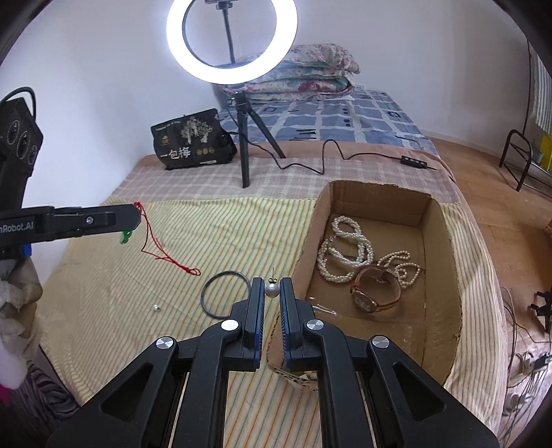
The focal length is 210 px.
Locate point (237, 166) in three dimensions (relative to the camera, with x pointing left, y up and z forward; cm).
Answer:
(8.2, 15.0, 49.4)

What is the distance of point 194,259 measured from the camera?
311mm

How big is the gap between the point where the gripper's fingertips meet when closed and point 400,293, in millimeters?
158

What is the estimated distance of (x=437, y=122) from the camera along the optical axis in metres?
1.088

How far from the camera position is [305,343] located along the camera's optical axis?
0.072m

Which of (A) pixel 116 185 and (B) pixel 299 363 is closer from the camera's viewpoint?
(B) pixel 299 363

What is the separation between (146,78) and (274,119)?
55.7cm

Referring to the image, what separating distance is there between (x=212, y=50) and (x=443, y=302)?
555 mm

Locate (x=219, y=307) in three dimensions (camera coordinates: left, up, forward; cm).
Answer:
(6.5, -9.9, 25.1)

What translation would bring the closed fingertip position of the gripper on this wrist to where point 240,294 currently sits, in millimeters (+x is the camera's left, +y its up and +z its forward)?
(41, -46, 129)

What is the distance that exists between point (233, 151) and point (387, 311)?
501 mm

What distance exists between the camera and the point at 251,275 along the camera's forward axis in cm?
27.6

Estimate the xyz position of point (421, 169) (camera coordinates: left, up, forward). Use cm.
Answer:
(-33.8, 13.5, 37.8)

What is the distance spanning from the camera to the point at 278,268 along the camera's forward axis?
10.86 inches

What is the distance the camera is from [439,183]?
1.111 ft

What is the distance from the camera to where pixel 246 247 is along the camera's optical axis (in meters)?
0.313

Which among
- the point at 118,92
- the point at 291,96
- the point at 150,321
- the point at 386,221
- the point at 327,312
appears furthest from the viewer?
the point at 291,96

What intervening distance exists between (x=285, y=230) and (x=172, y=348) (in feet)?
0.889

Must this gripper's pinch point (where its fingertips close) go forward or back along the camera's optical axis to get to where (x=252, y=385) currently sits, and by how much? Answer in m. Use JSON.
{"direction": "forward", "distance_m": 0.050}

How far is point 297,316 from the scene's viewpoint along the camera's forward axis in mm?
85

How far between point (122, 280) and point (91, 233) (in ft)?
0.875

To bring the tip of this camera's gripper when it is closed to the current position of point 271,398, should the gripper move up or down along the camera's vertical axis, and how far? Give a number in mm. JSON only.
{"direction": "down", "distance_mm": 136}

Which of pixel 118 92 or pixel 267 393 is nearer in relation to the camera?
pixel 267 393

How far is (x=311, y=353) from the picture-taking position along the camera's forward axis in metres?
0.068

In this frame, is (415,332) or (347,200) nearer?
(415,332)

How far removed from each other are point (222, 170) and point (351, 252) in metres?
0.360

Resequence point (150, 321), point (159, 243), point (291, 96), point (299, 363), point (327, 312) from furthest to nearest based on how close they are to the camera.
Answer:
point (291, 96) > point (159, 243) > point (150, 321) > point (327, 312) > point (299, 363)
